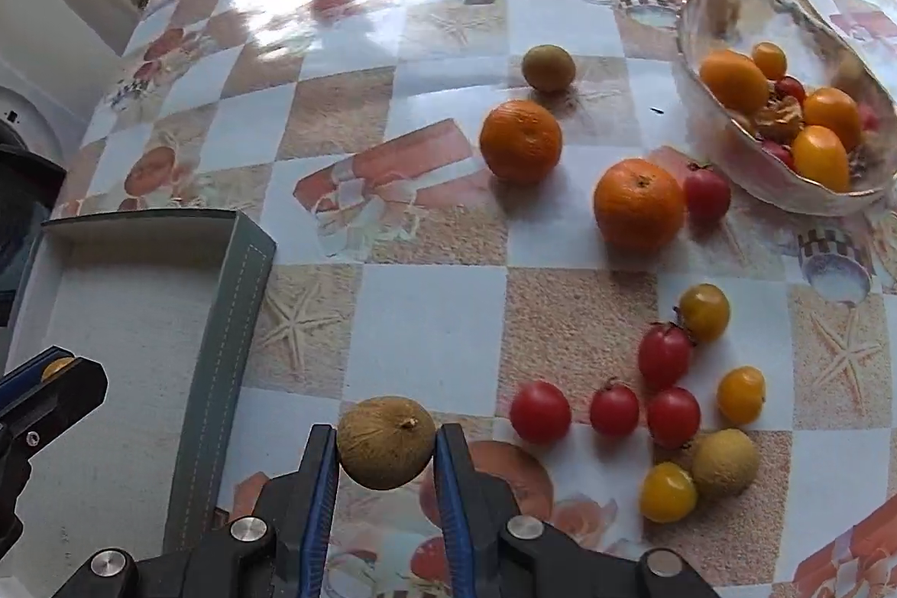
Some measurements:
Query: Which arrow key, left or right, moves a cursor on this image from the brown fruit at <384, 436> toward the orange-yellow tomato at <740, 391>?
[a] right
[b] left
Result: [a] right
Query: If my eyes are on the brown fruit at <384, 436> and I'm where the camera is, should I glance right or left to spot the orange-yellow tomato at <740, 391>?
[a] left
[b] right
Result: [b] right
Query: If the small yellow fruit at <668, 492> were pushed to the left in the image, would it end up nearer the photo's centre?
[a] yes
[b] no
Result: [a] yes
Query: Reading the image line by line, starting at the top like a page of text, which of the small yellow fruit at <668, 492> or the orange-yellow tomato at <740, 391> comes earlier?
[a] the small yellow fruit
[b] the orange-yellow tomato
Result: [b] the orange-yellow tomato
